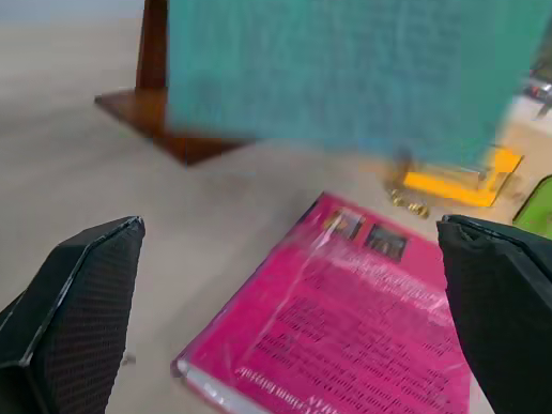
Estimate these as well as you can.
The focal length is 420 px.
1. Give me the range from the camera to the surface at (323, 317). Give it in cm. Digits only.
26.7
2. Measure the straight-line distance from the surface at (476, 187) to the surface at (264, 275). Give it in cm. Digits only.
25.1
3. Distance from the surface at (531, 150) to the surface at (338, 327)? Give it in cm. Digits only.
27.0
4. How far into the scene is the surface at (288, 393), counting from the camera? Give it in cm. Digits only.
21.7
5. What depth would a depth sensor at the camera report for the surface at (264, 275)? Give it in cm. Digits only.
28.4
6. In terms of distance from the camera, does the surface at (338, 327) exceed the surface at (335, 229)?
nope
